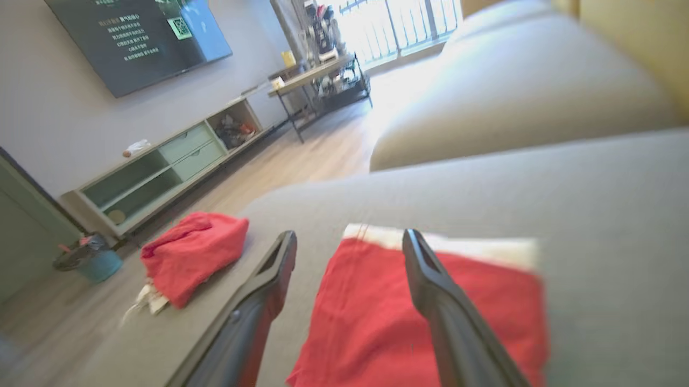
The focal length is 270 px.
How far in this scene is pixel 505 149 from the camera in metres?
0.506

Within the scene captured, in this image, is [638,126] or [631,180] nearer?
[631,180]

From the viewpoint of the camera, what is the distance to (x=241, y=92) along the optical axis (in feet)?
9.504

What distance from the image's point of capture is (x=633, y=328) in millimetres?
145

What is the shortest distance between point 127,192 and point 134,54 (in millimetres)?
1159

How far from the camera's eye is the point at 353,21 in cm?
364.9

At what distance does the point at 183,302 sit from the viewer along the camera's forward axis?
0.350 m

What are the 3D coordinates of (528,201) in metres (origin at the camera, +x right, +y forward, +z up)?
(0.179, 0.255, 0.013)

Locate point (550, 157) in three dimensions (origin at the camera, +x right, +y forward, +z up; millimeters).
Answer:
(236, 297, 66)

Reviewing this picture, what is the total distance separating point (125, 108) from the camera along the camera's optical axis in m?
2.047

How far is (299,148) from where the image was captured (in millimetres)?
2236

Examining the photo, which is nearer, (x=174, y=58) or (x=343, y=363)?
(x=343, y=363)

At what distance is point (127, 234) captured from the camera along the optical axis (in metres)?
1.737

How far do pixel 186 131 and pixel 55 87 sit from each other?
2.816 ft

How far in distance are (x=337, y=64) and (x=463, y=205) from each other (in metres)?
2.190

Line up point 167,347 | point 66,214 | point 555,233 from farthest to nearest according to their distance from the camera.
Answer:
point 66,214, point 167,347, point 555,233

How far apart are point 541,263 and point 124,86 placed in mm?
2765

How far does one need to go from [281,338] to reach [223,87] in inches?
122.47

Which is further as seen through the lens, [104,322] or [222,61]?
[222,61]

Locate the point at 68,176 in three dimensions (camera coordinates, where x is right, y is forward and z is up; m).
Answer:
(-1.932, 1.774, 0.274)

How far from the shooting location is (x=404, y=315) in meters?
0.162

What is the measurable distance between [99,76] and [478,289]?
8.990 feet

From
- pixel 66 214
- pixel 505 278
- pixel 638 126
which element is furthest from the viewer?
pixel 66 214
